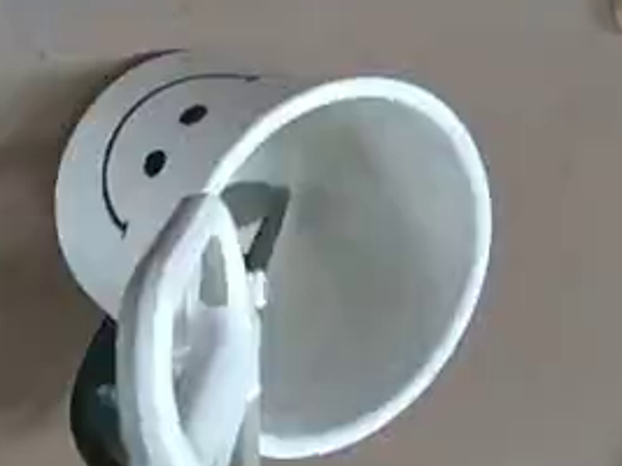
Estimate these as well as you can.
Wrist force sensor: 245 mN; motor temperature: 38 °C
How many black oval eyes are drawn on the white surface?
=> There are two black oval eyes.
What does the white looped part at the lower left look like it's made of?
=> Probably plastic
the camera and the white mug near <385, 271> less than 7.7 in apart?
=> no
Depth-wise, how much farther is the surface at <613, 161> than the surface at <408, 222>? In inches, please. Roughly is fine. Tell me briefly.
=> Looks like 6 in.
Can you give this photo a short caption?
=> White cup and a smiley face
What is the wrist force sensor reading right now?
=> 245 mN
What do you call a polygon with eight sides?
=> An octagon
